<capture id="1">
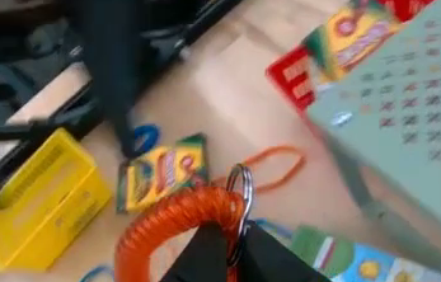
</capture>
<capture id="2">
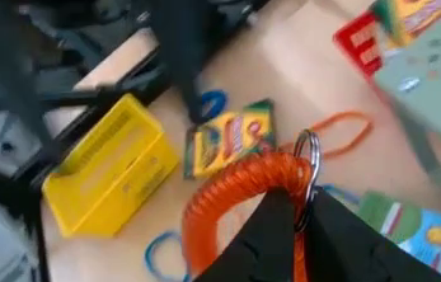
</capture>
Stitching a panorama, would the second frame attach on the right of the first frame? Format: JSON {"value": "no"}
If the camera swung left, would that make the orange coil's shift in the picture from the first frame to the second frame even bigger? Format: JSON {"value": "yes"}
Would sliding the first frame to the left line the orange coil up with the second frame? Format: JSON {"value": "no"}
